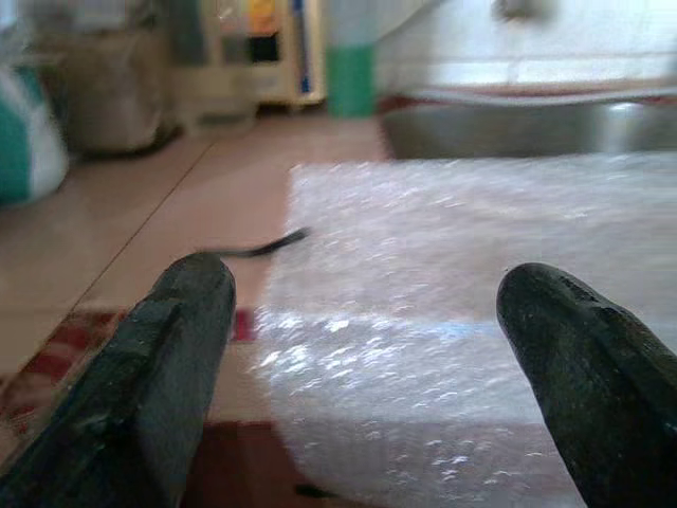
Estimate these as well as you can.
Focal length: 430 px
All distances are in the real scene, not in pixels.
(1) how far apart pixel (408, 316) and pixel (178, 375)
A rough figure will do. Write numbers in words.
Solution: fourteen centimetres
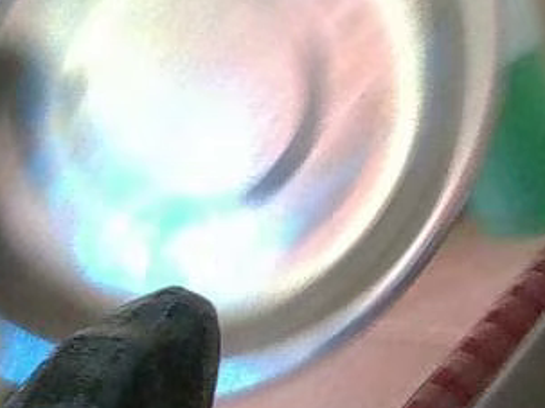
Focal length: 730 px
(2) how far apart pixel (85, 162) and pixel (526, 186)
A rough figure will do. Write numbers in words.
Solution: twenty centimetres
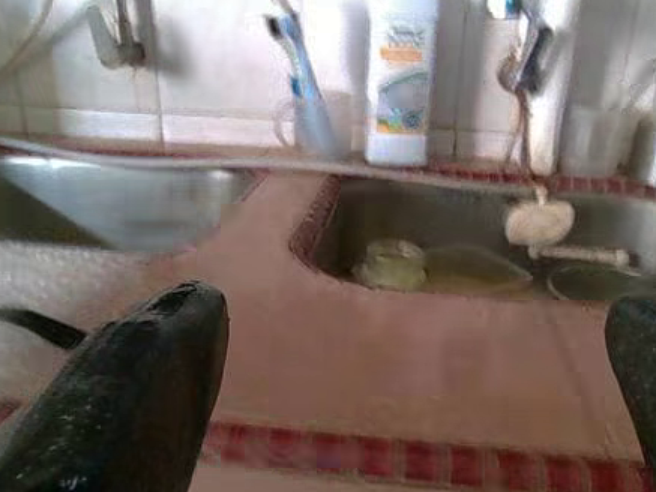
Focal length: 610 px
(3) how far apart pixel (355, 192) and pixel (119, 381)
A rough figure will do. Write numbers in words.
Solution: fifty-nine centimetres
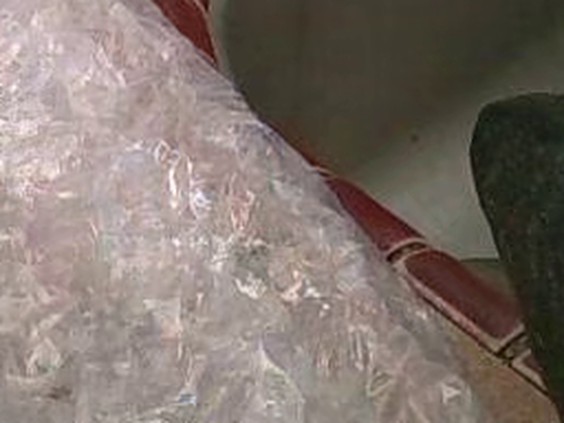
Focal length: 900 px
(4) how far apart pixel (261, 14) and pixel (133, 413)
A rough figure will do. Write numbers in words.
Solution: fourteen centimetres
